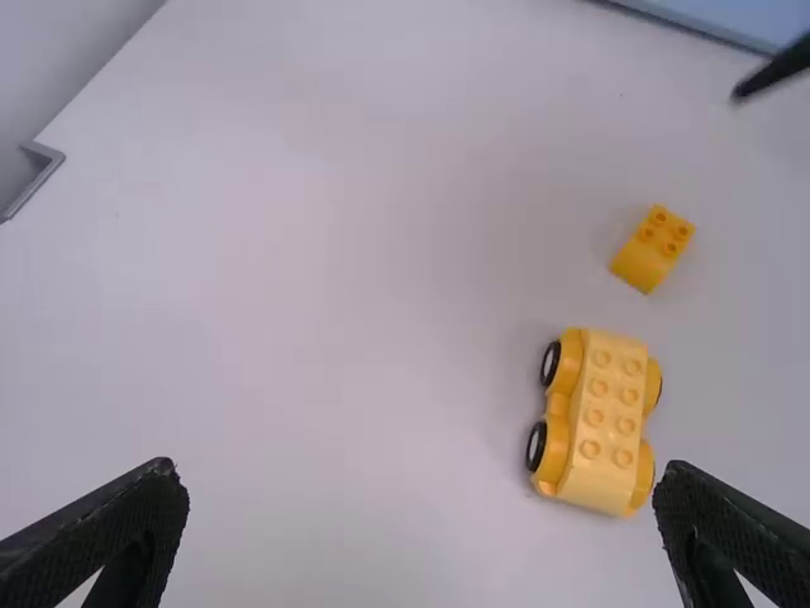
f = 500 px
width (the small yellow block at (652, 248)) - 3.2 centimetres
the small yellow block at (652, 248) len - 5.4 centimetres
